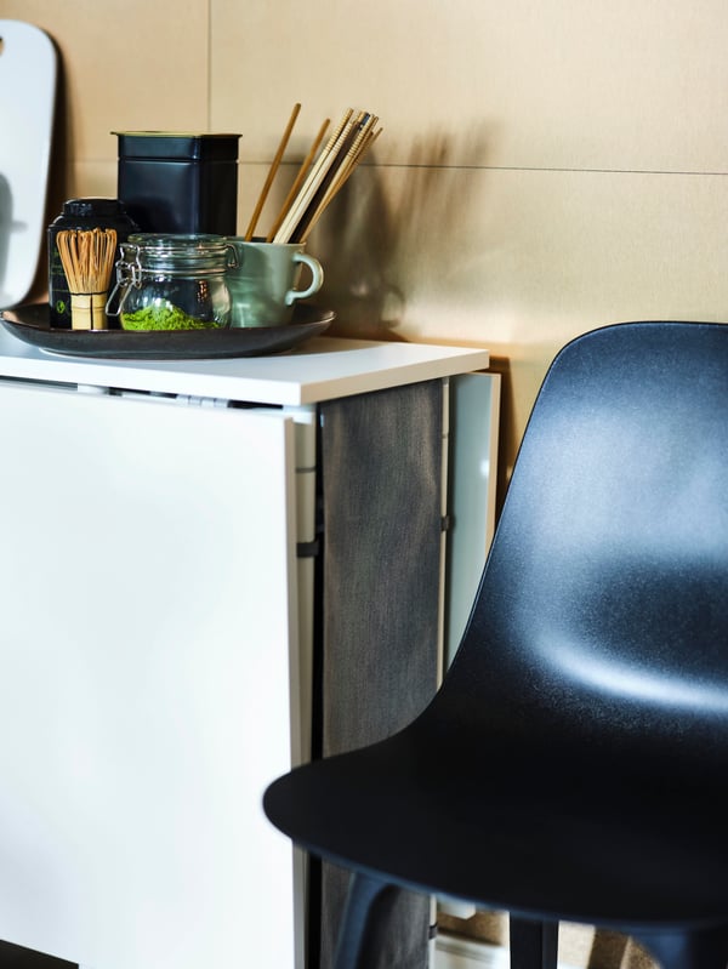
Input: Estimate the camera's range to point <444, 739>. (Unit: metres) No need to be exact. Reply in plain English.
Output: Around 1.7 m.
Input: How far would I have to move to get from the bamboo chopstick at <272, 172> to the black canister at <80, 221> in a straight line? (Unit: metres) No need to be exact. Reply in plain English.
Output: About 0.2 m, straight-line.
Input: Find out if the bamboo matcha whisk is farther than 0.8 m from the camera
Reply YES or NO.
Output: YES.
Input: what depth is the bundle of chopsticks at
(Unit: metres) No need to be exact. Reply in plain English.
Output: Close to 1.9 m.
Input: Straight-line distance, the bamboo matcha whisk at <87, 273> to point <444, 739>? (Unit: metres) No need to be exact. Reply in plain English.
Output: Straight line: 0.6 m.
